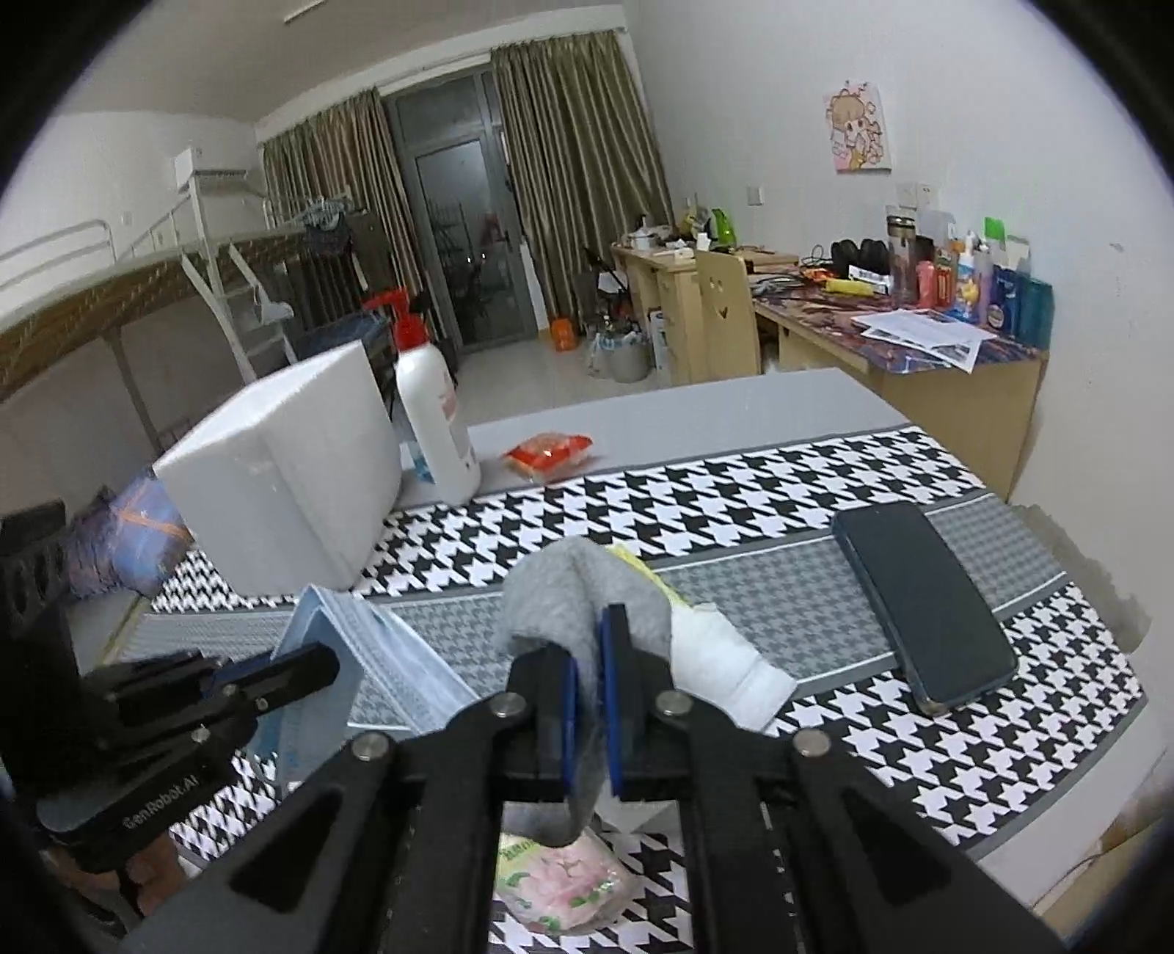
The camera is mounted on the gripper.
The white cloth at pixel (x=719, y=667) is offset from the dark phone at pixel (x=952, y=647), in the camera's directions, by 13.4 centimeters to the left, 0.2 centimeters down and 3.1 centimeters forward.
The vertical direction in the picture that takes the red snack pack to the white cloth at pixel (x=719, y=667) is down.
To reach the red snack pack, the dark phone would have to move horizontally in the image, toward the left.
